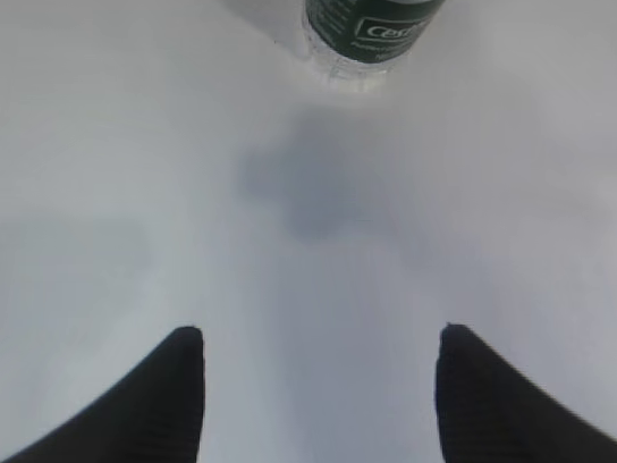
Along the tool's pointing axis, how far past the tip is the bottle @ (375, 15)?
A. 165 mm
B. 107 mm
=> B
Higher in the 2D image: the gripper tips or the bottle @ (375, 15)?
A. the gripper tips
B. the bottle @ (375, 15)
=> B
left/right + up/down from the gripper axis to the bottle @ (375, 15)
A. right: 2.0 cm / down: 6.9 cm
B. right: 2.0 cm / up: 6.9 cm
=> B
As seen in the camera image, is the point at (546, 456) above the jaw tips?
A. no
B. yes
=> A
